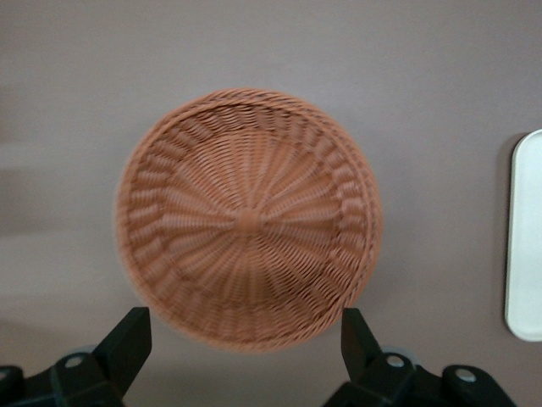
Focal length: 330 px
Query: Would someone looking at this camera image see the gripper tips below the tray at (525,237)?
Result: yes
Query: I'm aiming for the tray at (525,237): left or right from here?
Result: right
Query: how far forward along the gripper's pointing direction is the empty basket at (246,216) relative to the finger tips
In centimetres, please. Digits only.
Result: 24.2
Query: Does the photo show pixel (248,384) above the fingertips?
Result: no
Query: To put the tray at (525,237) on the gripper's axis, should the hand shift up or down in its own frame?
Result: down
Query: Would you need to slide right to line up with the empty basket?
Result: no
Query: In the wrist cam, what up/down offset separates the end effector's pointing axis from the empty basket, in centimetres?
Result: up by 0.2
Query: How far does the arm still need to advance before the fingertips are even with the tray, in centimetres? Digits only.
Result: 24.2
